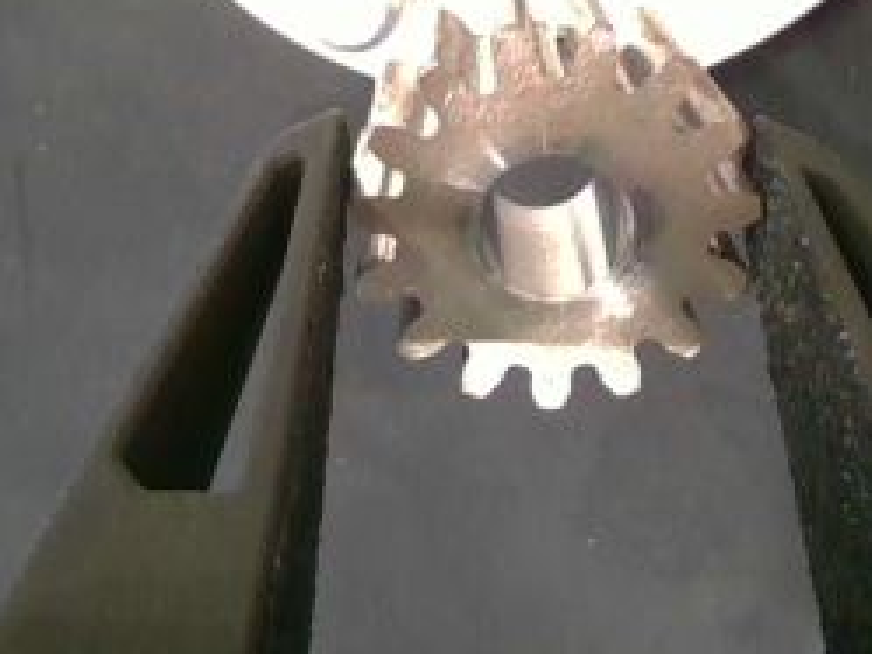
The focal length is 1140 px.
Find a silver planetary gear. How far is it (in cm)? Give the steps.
Pixel: (639, 204)
Opposite edges: (368, 232), (737, 162)
Size in the image = sqrt((737 - 368)**2 + (232 - 162)**2) = 376 px
True size ~ 3.8 cm
Depth = focal length * true size / size in the image = 1140 * 3.8 / 376 = 11.5 cm
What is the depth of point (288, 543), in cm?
7.6
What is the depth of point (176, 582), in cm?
7.0
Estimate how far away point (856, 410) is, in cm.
8.9
